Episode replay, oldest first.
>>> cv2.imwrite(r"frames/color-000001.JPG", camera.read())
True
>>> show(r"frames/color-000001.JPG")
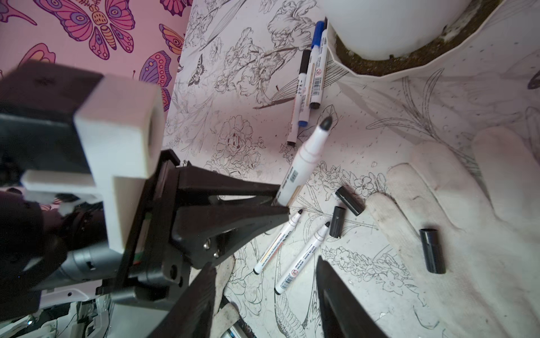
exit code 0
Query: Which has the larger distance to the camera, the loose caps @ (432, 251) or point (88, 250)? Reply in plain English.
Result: Given the loose caps @ (432, 251) and point (88, 250), the farther one from the lens is the loose caps @ (432, 251).
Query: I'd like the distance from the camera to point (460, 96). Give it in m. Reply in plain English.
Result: Seen from the camera, point (460, 96) lies at a depth of 0.180 meters.
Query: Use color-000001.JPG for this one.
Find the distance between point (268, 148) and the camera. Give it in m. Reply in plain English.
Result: The depth of point (268, 148) is 0.325 meters.
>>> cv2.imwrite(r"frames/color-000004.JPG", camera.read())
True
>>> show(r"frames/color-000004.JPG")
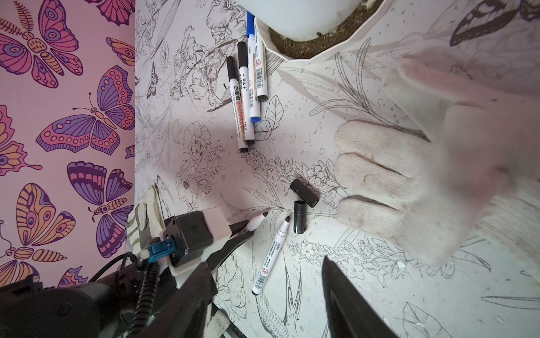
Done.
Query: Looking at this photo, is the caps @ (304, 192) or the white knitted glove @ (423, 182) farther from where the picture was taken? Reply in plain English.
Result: Between the caps @ (304, 192) and the white knitted glove @ (423, 182), the greater distance from the camera belongs to the caps.
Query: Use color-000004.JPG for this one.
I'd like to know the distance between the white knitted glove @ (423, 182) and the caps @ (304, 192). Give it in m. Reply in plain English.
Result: Between the white knitted glove @ (423, 182) and the caps @ (304, 192), the distance is 0.105 meters.
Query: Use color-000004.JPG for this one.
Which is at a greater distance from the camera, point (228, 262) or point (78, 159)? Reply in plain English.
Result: Of point (228, 262) and point (78, 159), the one farther from the camera is point (78, 159).
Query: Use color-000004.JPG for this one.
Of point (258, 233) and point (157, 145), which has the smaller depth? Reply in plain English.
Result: Checking point (258, 233) against point (157, 145), the one with less depth is point (258, 233).
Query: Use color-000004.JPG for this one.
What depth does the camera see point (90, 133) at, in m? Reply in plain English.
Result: Along the camera's viewing axis, point (90, 133) is 0.574 meters out.
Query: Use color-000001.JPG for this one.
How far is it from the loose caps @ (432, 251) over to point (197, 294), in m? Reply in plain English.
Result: The segment joining the loose caps @ (432, 251) and point (197, 294) has a length of 0.202 meters.
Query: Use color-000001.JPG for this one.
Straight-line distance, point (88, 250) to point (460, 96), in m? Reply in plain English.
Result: The real-world distance between point (88, 250) and point (460, 96) is approximately 0.327 meters.
